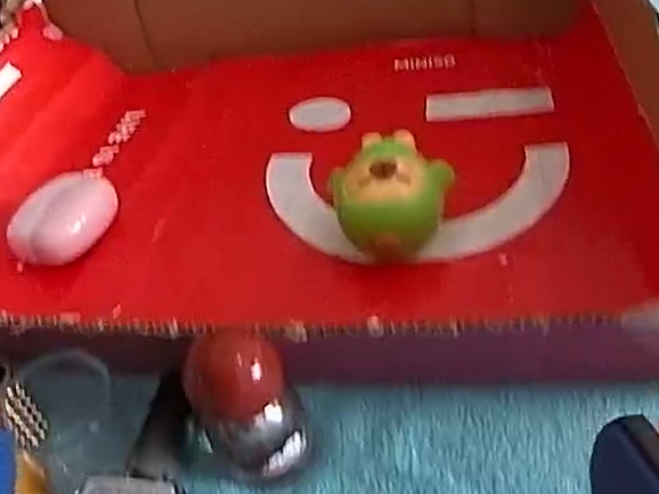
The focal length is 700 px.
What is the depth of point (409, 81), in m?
0.38
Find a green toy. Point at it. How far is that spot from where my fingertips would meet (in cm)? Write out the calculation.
Where the fingertips would meet: pixel (307, 416), depth ≈ 12.9 cm
Green toy: pixel (390, 195), depth ≈ 24.6 cm
Forward = object depth − fingertip depth = 24.6 − 12.9 = 11.7 cm
Right of the fingertips ≈ 3.0 cm
Down from the fingertips ≈ -4.6 cm
Straight-line distance = √(forward² + right² + down²) = √(11.7² + 3.0² + (-4.6)²) = 12.9 cm
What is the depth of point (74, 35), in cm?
45.2
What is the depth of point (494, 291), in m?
0.24
